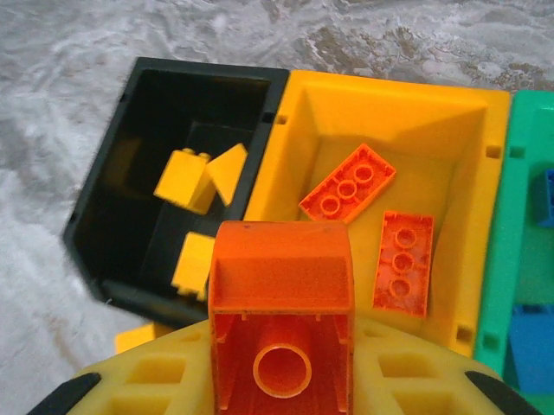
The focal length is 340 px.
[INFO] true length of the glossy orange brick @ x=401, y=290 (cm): 6.1
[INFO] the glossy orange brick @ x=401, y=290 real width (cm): 3.1
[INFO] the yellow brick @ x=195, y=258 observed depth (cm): 23.9
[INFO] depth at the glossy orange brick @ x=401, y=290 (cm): 20.9
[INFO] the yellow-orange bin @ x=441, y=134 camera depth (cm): 20.6
